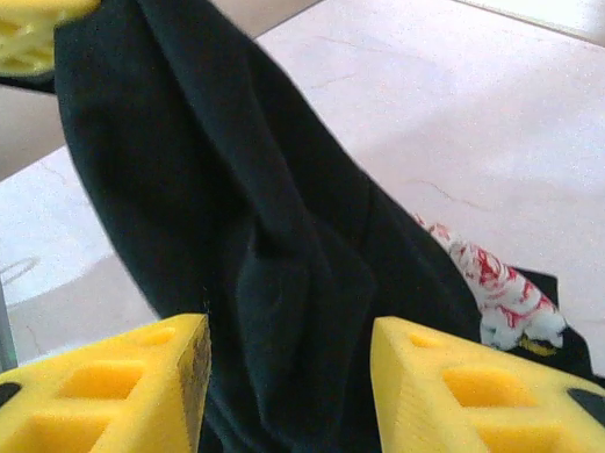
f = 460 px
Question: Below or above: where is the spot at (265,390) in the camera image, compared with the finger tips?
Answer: below

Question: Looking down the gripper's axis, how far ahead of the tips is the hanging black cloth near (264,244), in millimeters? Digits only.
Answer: 30

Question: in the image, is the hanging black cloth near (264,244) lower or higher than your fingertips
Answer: higher

